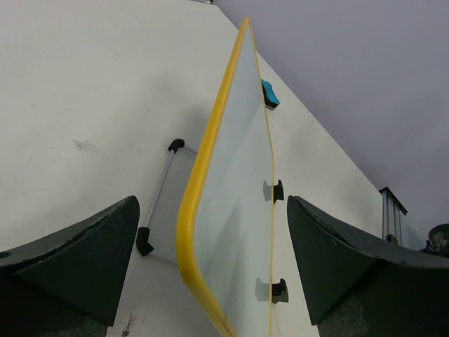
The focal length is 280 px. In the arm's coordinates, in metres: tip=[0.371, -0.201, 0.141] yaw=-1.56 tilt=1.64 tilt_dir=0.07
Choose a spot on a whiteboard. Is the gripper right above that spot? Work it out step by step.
Whiteboard: at (225, 217)
Where the gripper would land: (213, 203)
Offset right in the image ≈ 0.006 m
Offset up in the image ≈ -0.008 m
Image right, in the arm's axes = (cos(yaw), sin(yaw)) = (cos(-1.56), sin(-1.56)) = (0.011, -1.000)
Image up, in the arm's axes = (-sin(yaw), cos(yaw)) = (1.000, 0.011)
Move = offset right × image right + offset up × image up = 0.006 × (0.011, -1.000) + (-0.008) × (1.000, 0.011) = (-0.008, -0.006) m
Goal = tip + move = (0.371, -0.201) + (-0.008, -0.006) = (0.363, -0.207) m
Distance to move = √((-0.008)² + (-0.006)²) = 0.010 m
Lined up (within 0.02 m)? 0.010 < 0.02, so yes
